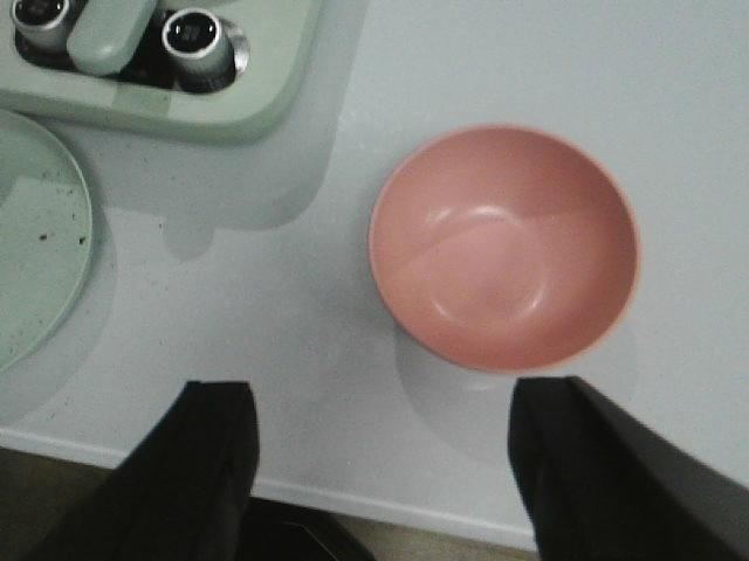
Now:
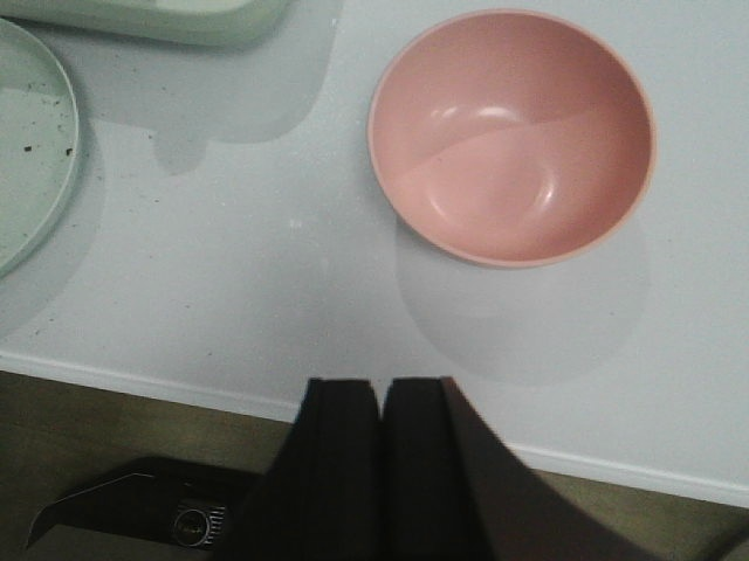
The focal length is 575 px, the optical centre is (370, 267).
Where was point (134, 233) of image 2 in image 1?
[143, 320]
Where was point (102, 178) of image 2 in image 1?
[114, 265]
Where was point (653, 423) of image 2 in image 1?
hidden
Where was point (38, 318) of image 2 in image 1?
[51, 404]
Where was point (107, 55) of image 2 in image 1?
[119, 144]
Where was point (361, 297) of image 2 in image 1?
[360, 385]
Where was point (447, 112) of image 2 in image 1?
[443, 208]
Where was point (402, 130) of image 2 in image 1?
[400, 229]
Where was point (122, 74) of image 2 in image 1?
[134, 162]
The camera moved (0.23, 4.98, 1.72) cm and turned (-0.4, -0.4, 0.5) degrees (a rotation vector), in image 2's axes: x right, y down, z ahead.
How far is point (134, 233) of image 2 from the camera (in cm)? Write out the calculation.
In image 1: (143, 320)
Lens distortion: small
Corrected for the turn = (143, 320) rotated by (0.4, 0.4, -0.5) degrees = (148, 318)
Shift in y = 318 − 233 = 85 px
Pixels from centre = 318 − 267 = 51 px
Depth = (focal length × move down − pixels from centre × move ahead) ÷ shift = (575 × 4.98 − 51 × 1.72) ÷ 85 = (2863.5 − 87.72) ÷ 85 = 2775.78 ÷ 85 = 32.7 cm
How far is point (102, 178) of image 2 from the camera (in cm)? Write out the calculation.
In image 1: (114, 265)
Lens distortion: small
Corrected for the turn = (114, 265) rotated by (0.4, 0.4, -0.5) degrees = (119, 263)
Shift in y = 263 − 178 = 85 px
Pixels from centre = 263 − 267 = -4 px
Depth = (focal length × move down − pixels from centre × move ahead) ÷ shift = (575 × 4.98 − (-4) × 1.72) ÷ 85 = (2863.5 − (-6.88)) ÷ 85 = 2870.38 ÷ 85 = 33.8 cm
